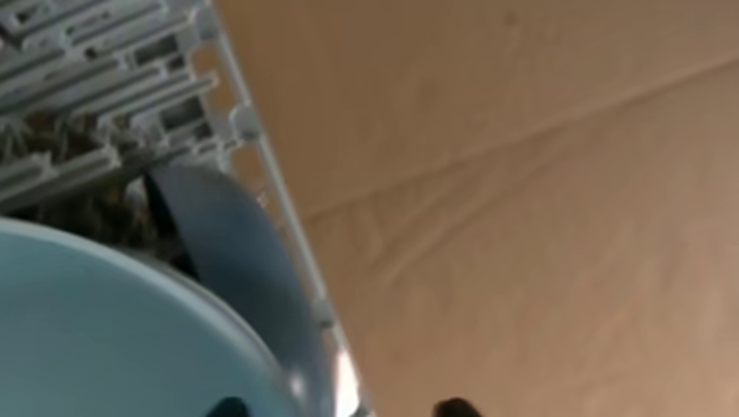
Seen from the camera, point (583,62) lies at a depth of 62cm.
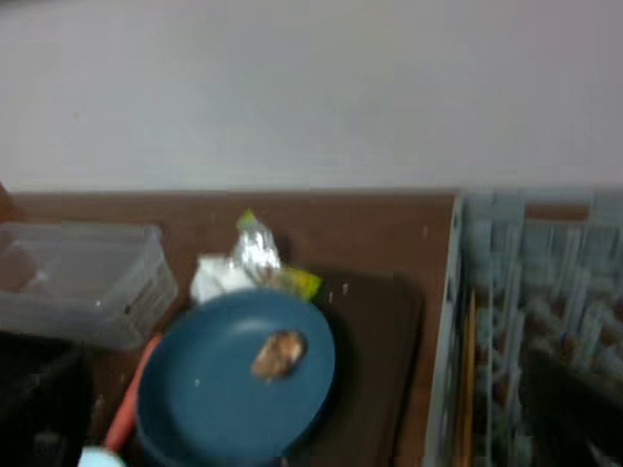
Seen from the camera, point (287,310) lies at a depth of 47cm.
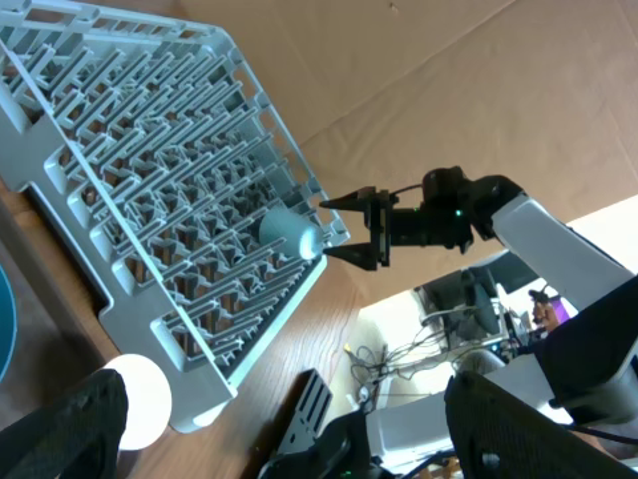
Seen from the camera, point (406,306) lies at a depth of 331cm.
